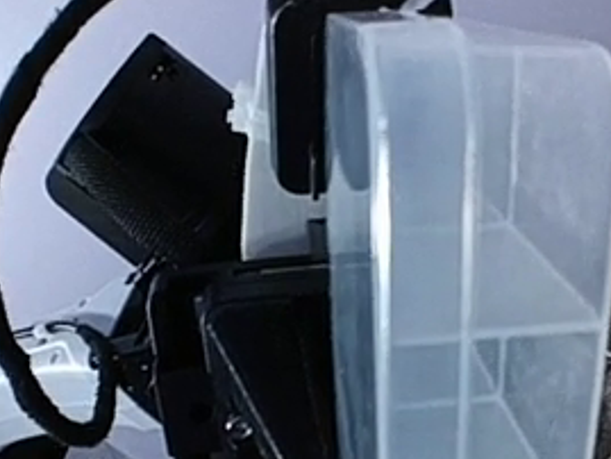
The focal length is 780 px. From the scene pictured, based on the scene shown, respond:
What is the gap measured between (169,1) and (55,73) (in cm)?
11.7

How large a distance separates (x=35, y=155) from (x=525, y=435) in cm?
67.0

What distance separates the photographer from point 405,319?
0.067m

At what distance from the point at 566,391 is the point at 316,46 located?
9.6 cm

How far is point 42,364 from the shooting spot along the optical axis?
0.359m

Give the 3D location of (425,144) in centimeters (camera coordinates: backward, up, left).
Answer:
(-6.4, 0.7, -1.0)

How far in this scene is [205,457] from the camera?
207 mm

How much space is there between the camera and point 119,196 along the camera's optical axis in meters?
0.251

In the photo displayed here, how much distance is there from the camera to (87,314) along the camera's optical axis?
360 millimetres

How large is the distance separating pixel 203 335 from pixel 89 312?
199 mm

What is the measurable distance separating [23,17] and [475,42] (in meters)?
0.667

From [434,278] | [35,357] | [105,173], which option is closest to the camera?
[434,278]

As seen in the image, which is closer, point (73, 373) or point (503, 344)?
point (503, 344)

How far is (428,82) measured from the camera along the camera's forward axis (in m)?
0.064

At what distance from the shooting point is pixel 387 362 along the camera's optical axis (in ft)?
0.223

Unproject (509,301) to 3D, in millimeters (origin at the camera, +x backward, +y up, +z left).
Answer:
(-66, -6, -18)

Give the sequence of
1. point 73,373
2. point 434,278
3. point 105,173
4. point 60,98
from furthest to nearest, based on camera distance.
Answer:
point 60,98 → point 73,373 → point 105,173 → point 434,278

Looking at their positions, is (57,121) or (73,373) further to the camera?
(57,121)

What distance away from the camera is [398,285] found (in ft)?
0.217

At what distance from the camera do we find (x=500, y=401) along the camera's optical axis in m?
0.069

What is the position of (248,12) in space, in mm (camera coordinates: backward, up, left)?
(-647, 184, 51)

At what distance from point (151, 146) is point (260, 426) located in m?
0.116

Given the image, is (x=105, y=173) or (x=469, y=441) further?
(x=105, y=173)
